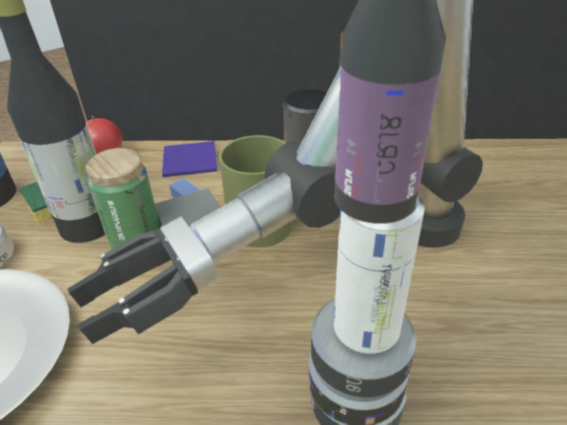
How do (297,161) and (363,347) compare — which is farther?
(297,161)

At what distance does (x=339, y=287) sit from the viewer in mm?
358

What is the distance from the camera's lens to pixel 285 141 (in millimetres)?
745

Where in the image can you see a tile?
(189, 158)

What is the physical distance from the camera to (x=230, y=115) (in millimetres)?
1201

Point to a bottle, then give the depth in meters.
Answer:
(50,128), 0.546 meters

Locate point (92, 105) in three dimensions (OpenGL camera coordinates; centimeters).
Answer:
(-46.4, 26.0, -119.8)

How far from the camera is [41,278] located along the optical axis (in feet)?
1.89

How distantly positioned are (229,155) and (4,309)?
315 millimetres

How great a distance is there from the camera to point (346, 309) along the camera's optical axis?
359 millimetres

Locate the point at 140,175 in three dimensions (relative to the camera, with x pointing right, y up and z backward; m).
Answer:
(-0.166, 0.043, -0.570)

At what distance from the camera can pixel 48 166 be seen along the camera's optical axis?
1.883 feet

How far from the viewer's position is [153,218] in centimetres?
60.9

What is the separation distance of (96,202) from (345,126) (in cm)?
39.6

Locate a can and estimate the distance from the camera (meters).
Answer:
(374, 280), 0.327 meters

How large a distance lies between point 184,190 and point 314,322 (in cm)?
35.7

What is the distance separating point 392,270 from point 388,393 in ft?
0.41

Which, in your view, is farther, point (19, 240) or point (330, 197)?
point (19, 240)

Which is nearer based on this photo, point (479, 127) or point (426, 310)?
point (426, 310)

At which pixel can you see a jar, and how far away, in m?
[121,195], 0.557 m

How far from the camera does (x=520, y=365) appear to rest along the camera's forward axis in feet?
1.61
